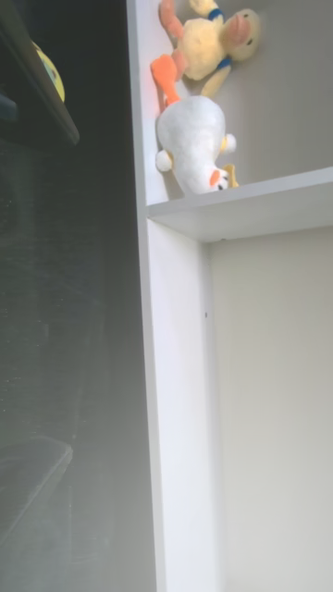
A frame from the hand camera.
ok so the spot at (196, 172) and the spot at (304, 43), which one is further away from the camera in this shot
spot at (304, 43)

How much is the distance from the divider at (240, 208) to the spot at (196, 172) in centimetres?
6.3

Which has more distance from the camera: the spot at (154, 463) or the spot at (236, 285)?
spot at (236, 285)

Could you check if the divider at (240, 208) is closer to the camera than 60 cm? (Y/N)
Y

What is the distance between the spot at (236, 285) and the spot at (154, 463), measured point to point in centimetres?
27.1

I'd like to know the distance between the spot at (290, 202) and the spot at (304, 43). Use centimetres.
27.6

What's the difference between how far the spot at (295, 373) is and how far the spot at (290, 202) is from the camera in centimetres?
13.5

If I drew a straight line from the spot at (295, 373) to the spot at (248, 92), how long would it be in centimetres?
41.2

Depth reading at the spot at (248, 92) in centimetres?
43.7

